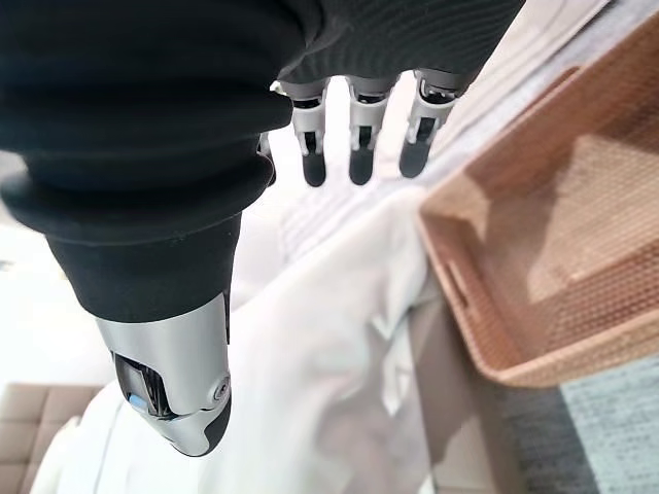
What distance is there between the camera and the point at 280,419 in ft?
1.215

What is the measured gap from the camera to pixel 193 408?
0.380 ft

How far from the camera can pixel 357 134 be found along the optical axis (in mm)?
168

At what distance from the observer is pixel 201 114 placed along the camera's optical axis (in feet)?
0.210

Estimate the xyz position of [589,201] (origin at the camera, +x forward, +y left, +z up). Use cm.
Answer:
(38.5, -32.6, 7.3)

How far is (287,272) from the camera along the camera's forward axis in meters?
0.472

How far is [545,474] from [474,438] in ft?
0.534

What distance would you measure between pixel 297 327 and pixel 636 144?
446 mm

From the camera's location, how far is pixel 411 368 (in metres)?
0.413

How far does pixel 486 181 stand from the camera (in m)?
0.454

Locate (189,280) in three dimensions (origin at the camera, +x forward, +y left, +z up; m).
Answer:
(0.088, 0.034, -0.005)

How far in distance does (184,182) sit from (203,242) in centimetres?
1.7

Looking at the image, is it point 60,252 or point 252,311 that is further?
point 252,311

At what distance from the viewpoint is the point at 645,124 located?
0.358 metres

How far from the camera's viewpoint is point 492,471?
1.018 feet

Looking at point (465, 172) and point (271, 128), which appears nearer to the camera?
point (271, 128)

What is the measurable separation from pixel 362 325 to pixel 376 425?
115 mm

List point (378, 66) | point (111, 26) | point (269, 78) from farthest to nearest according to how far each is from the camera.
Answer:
1. point (378, 66)
2. point (269, 78)
3. point (111, 26)

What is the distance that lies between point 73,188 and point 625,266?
462 mm

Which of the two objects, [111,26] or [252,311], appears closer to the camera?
[111,26]

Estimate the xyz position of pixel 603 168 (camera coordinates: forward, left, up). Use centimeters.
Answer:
(38.2, -34.2, 11.2)

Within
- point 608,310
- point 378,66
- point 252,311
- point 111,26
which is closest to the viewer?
point 111,26

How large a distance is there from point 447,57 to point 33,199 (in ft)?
0.396
